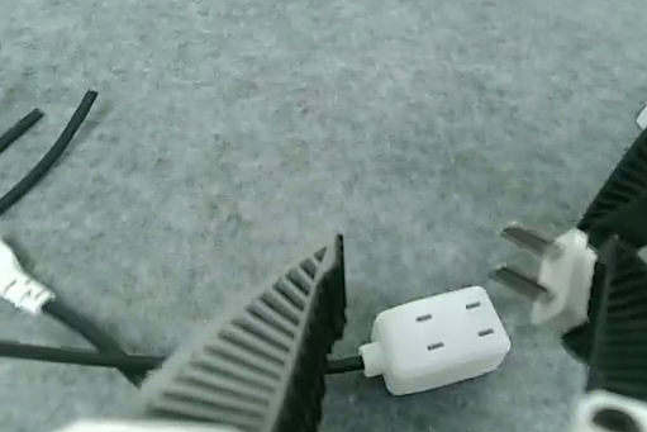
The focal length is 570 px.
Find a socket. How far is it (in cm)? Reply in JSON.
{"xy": [437, 338], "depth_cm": 21.7}
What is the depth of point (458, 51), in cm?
37.6
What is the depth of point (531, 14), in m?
0.421
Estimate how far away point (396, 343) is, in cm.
21.4
